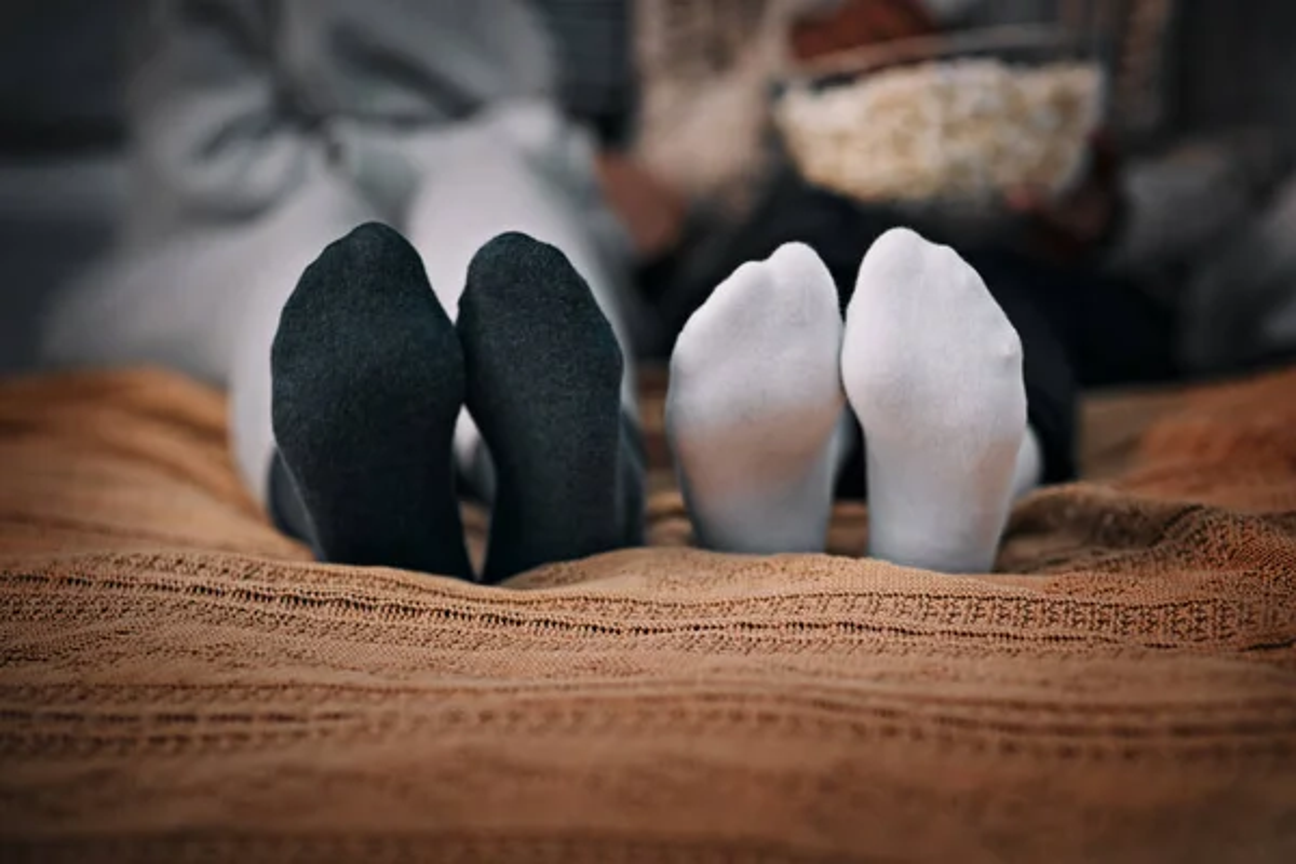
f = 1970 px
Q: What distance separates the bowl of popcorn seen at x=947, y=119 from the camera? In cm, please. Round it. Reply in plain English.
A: The z-distance from the camera to the bowl of popcorn seen at x=947, y=119 is 172 centimeters.
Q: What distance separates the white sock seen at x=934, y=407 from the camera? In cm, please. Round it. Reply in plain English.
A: The z-distance from the camera to the white sock seen at x=934, y=407 is 110 centimeters.
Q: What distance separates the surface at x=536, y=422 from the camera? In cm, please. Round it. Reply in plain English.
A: The z-distance from the camera to the surface at x=536, y=422 is 110 centimeters.
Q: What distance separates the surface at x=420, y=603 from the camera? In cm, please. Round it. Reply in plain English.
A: The z-distance from the camera to the surface at x=420, y=603 is 107 centimeters.
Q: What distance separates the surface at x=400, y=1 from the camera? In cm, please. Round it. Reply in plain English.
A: The z-distance from the camera to the surface at x=400, y=1 is 199 centimeters.
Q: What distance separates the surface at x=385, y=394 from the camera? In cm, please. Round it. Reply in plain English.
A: The z-distance from the camera to the surface at x=385, y=394 is 107 centimeters.
